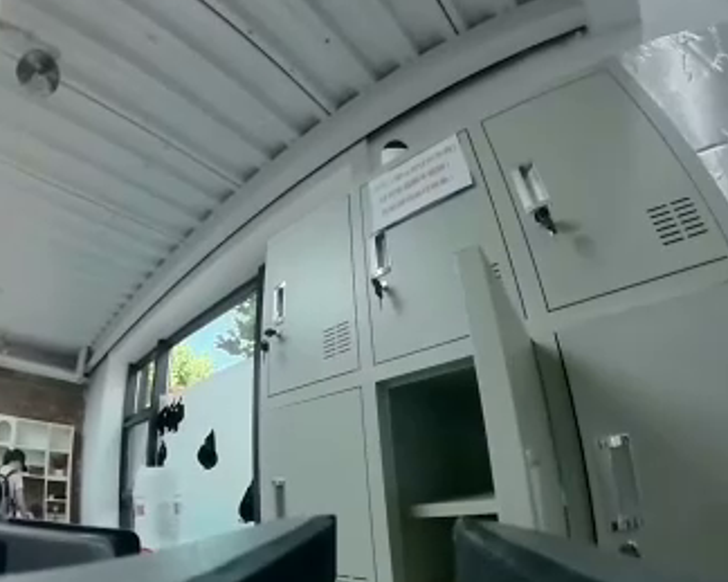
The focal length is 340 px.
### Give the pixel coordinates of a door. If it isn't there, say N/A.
513,389

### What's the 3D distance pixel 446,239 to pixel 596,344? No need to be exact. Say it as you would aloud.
thirty centimetres

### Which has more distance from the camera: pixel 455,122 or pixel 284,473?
pixel 455,122

